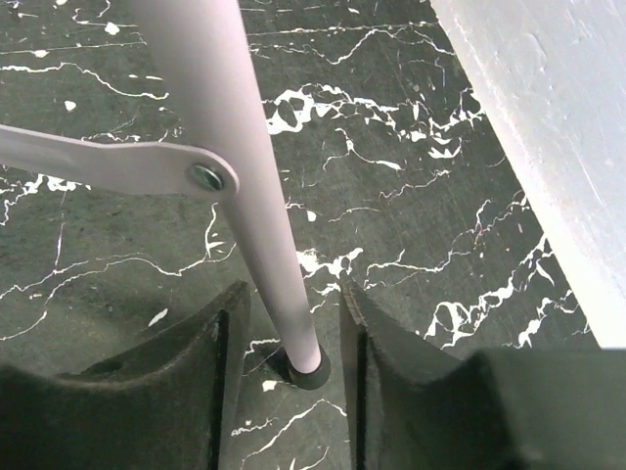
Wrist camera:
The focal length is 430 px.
**i need the depth for the spot at x=161, y=442
Use inches.**
2.5

**Compare the depth of the spot at x=415, y=219 and the spot at x=1, y=320. Which is farther?**
spot at x=415, y=219

**How far away does the spot at x=114, y=20 sit from the point where this was shot in inches?**
8.3

**Guess how far the spot at x=169, y=310 is from the lens. Use inches.**
7.3

**Is the spot at x=155, y=441 more remote from the camera than the spot at x=9, y=190? (yes/no)**
No

**distance the spot at x=114, y=20 and the spot at x=415, y=219
Use inches.**
7.9

